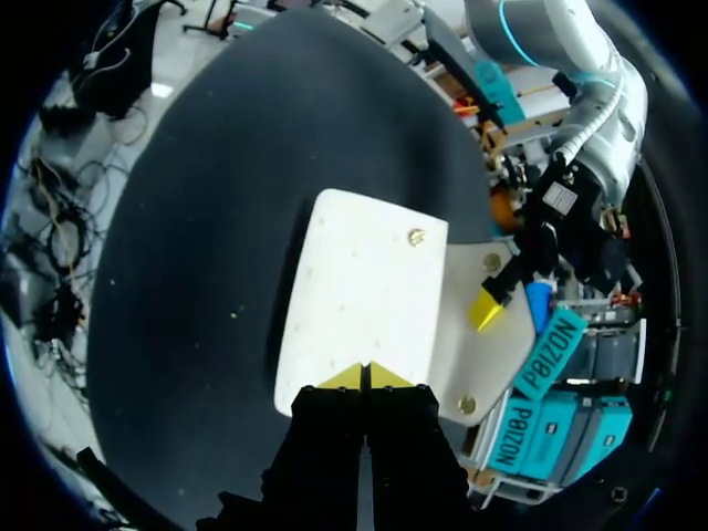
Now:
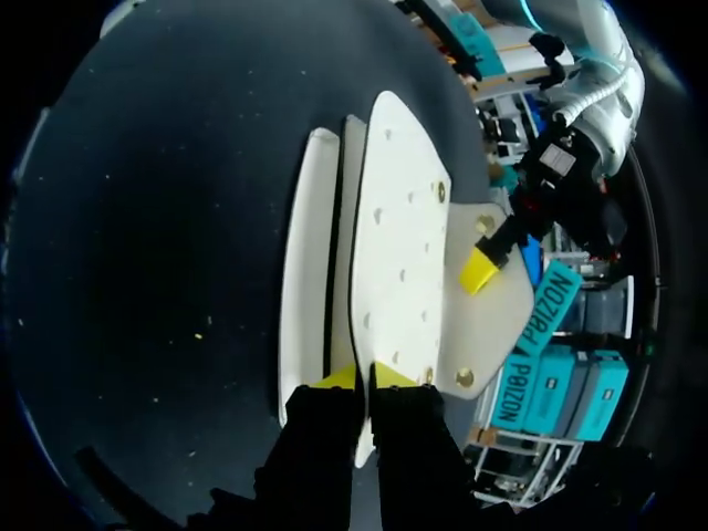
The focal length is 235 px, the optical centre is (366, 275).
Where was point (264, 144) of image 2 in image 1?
[282, 212]
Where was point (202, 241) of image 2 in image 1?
[242, 266]
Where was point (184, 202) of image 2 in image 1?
[234, 243]
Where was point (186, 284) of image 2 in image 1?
[230, 287]
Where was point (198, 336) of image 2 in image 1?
[231, 316]
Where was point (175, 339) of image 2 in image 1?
[218, 314]
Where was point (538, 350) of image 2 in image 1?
[540, 394]
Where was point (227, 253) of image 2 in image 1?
[255, 274]
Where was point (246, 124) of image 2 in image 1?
[271, 198]
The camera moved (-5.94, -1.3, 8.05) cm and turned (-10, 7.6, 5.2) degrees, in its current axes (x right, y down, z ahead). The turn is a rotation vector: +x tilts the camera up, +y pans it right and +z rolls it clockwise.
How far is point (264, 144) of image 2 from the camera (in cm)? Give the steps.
Match in image 1: (282, 212)
Lens distortion: too large to triangulate
Depth ≈ 11.6 cm
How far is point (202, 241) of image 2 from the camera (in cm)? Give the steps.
Match in image 1: (242, 266)
Lens distortion: too large to triangulate
Depth ≈ 9.5 cm
